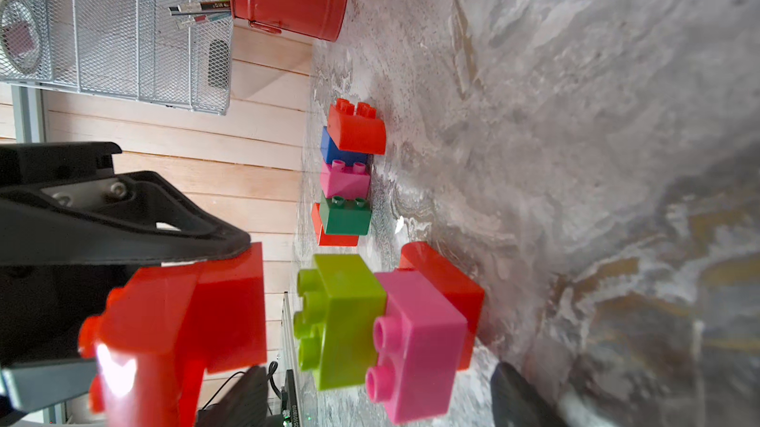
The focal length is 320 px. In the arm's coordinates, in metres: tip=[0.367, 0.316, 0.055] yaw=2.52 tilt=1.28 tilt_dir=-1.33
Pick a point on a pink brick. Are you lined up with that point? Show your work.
Pink brick: at (420, 329)
Going straight down, the gripper lands at: (384, 383)
Gap right in the picture ≈ 0.013 m
Gap up in the picture ≈ 0.015 m
Picture right, in the arm's axes = (cos(yaw), sin(yaw)) = (cos(2.52), sin(2.52)) = (-0.813, 0.582)
Picture up, in the arm's axes = (-sin(yaw), cos(yaw)) = (-0.582, -0.813)
Move = gap right × picture right + gap up × picture up = 0.013 × (-0.813, 0.582) + 0.015 × (-0.582, -0.813) = (-0.019, -0.005) m
New position = tip + move = (0.367, 0.316) + (-0.019, -0.005) = (0.348, 0.311) m
Distance to move = √((-0.019)² + (-0.005)²) = 0.01965 m
Lined up (within 0.02 m)? 0.01965 < 0.02, so yes
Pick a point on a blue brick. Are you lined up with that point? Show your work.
Blue brick: at (328, 153)
Going straight down, the gripper lands at: (384, 383)
Gap right in the picture ≈ -0.126 m
Gap up in the picture ≈ 0.111 m
Picture right, in the arm's axes = (cos(yaw), sin(yaw)) = (cos(2.52), sin(2.52)) = (-0.813, 0.582)
Picture up, in the arm's axes = (-sin(yaw), cos(yaw)) = (-0.582, -0.813)
Move = gap right × picture right + gap up × picture up = -0.126 × (-0.813, 0.582) + 0.111 × (-0.582, -0.813) = (0.038, -0.164) m
New position = tip + move = (0.367, 0.316) + (0.038, -0.164) = (0.405, 0.152) m
Distance to move = √(0.038² + (-0.164)²) = 0.168 m
Lined up (within 0.02 m)? 0.168 ≥ 0.02, so no
